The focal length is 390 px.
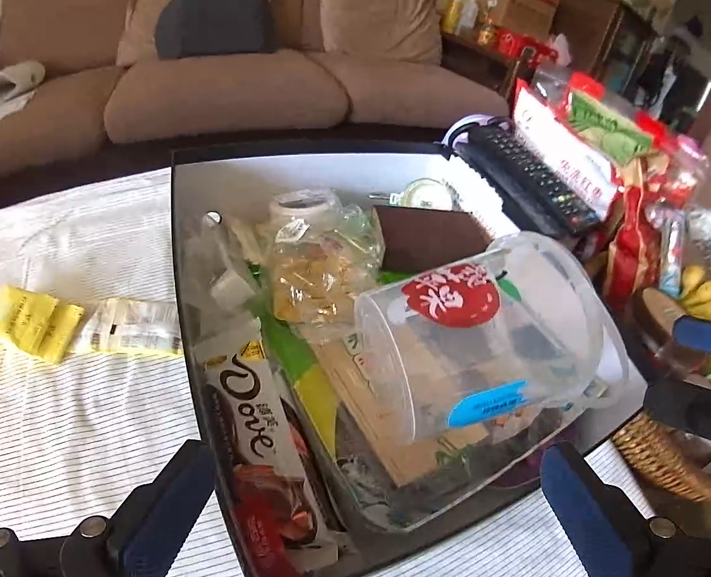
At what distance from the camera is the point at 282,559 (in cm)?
15.2

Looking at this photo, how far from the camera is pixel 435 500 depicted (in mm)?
199

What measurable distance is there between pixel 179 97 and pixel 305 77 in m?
0.344

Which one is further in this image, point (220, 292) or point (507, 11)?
point (507, 11)

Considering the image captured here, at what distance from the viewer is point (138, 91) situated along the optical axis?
30.98 inches

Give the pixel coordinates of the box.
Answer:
(196, 376)

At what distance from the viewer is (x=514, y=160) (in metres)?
0.391

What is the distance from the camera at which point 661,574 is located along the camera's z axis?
0.041 m

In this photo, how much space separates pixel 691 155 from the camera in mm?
389

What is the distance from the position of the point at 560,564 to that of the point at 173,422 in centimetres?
31.2

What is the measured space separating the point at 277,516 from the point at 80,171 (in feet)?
3.178

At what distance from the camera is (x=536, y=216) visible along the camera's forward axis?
0.345 meters

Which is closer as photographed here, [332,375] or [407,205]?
[332,375]

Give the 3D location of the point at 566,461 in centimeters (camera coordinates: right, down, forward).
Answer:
(5.7, 4.6, 8.7)

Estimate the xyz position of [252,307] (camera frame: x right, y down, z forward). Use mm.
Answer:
(-69, 12, 257)

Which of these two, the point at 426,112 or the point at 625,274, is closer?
the point at 625,274

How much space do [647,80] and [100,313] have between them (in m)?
3.238

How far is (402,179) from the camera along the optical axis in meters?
0.411
